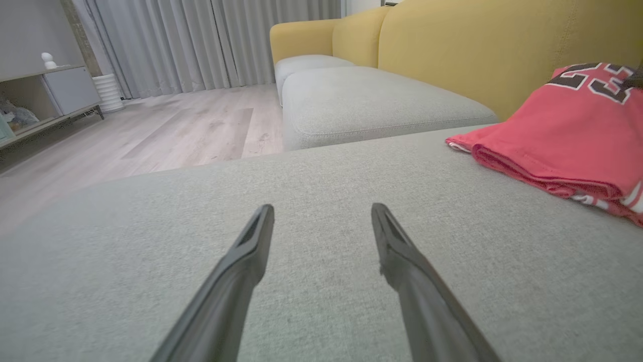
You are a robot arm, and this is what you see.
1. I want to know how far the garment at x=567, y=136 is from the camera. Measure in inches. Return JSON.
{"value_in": 9.1}
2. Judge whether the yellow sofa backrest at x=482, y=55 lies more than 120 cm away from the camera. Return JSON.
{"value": false}
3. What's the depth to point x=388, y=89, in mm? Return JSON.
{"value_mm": 735}
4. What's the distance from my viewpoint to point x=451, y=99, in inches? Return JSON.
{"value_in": 26.2}
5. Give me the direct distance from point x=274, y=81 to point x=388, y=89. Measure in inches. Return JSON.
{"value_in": 112.9}
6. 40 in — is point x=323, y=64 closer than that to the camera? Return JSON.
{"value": false}
